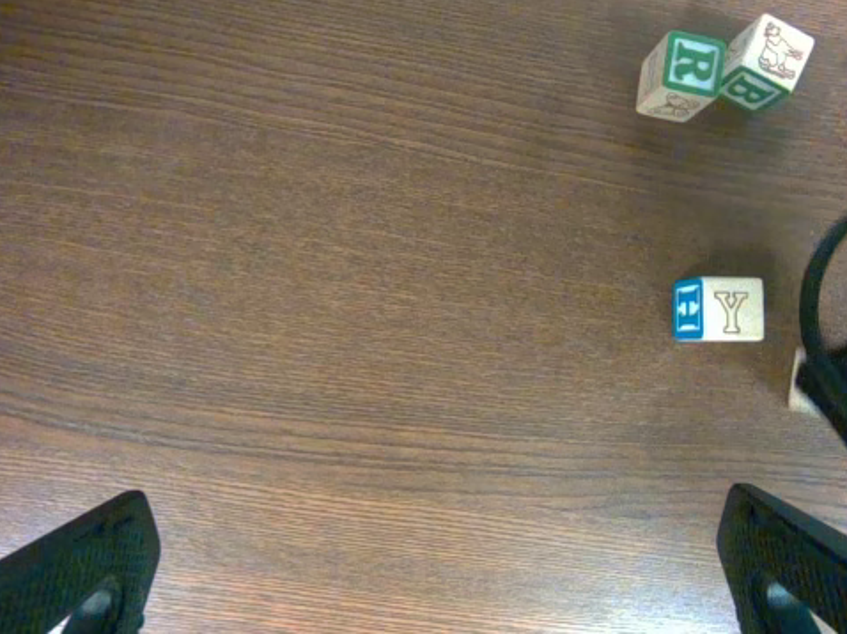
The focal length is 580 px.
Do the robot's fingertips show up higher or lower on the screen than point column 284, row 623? Higher
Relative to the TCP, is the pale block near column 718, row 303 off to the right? Yes
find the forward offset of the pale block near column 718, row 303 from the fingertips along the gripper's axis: 0.177 m
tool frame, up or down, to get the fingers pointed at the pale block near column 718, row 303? Down
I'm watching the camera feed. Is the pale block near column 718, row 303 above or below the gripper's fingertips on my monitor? Above
